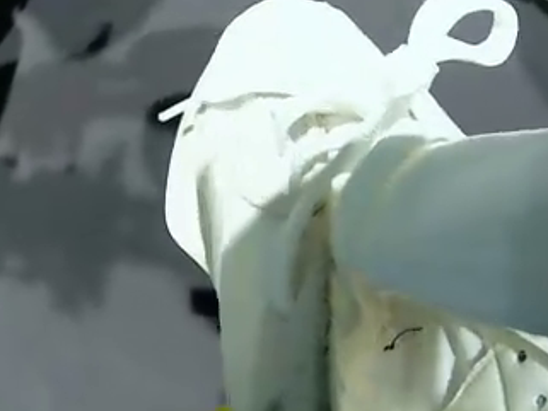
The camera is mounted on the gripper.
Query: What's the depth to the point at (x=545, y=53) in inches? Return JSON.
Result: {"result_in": 9.5}
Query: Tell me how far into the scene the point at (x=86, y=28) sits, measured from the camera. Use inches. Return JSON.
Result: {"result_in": 11.0}
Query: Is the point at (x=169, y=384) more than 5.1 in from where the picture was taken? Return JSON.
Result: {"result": true}
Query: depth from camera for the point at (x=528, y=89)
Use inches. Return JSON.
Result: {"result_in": 9.3}
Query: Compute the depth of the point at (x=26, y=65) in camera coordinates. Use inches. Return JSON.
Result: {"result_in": 11.1}
